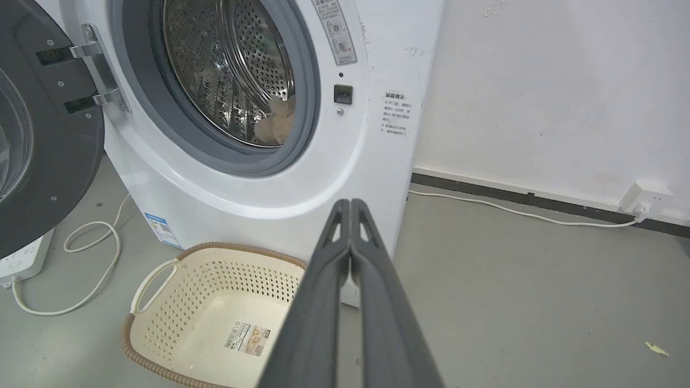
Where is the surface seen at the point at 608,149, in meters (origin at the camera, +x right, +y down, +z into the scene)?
(0.738, -0.117, 0.697)

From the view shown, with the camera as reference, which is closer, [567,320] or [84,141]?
[84,141]

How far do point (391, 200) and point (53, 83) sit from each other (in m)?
0.521

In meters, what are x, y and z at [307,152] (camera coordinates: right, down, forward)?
(-0.052, -0.057, 0.392)

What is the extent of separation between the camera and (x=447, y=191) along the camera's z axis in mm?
934

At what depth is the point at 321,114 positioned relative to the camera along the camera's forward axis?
346 millimetres

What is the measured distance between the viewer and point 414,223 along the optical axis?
0.820 metres

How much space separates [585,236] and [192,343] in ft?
3.567

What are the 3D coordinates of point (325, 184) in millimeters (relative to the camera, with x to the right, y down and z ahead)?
(-26, -11, 409)

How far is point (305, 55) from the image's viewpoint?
305 millimetres

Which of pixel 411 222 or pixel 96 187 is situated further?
pixel 96 187

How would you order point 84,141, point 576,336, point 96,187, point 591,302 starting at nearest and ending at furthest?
point 84,141
point 576,336
point 591,302
point 96,187

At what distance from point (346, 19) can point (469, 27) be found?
543mm

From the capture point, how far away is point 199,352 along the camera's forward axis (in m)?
0.522

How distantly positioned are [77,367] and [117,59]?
0.600 metres

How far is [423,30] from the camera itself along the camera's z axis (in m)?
0.239

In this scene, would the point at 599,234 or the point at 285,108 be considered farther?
the point at 599,234

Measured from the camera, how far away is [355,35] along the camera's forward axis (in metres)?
0.274

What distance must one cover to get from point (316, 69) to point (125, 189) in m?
0.971

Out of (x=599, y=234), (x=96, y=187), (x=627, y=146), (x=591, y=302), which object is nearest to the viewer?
(x=591, y=302)

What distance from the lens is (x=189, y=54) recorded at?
47.7 cm

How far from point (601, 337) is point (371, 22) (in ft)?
2.579

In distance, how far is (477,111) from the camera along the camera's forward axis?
0.759m
